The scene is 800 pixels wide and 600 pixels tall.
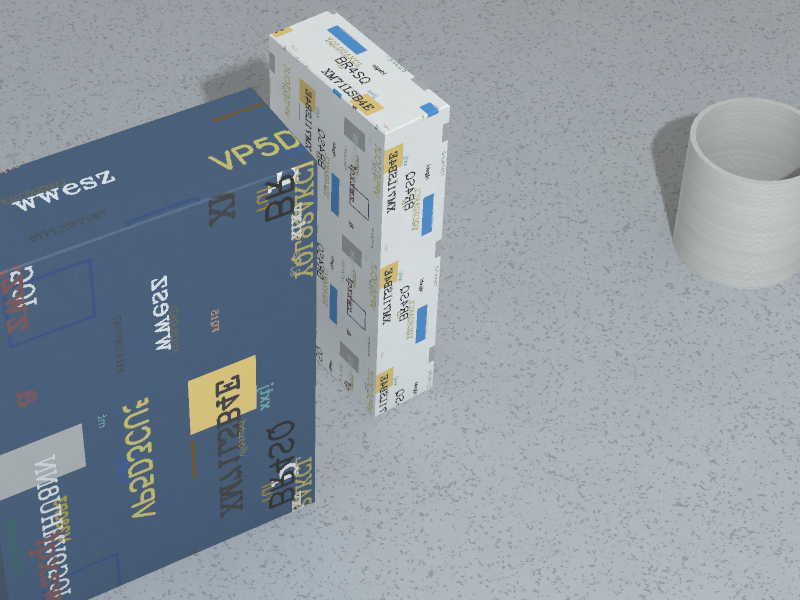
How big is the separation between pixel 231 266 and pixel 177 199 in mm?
48

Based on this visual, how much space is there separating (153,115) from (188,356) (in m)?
0.37

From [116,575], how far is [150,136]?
0.23m

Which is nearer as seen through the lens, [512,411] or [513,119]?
[512,411]

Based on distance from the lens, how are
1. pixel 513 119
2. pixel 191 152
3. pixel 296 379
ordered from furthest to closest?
pixel 513 119 > pixel 296 379 > pixel 191 152

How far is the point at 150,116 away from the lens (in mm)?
1272

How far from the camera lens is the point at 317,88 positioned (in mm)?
1000

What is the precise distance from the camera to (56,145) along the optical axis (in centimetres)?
124.9

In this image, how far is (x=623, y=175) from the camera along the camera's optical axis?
1246mm

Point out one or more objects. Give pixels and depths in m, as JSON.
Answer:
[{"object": "box", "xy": [368, 203], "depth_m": 1.005}]

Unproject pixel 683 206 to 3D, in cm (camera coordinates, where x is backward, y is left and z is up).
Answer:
(-117.5, -15.9, 5.2)

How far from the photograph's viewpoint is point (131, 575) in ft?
3.31

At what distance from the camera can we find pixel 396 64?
100.3cm

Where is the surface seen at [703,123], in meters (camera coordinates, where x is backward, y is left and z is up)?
(-1.172, -0.169, 0.099)

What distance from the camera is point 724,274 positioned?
117.3 centimetres

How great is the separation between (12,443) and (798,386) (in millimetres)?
438

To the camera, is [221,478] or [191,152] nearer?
[191,152]

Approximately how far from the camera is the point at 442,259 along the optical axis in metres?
1.19
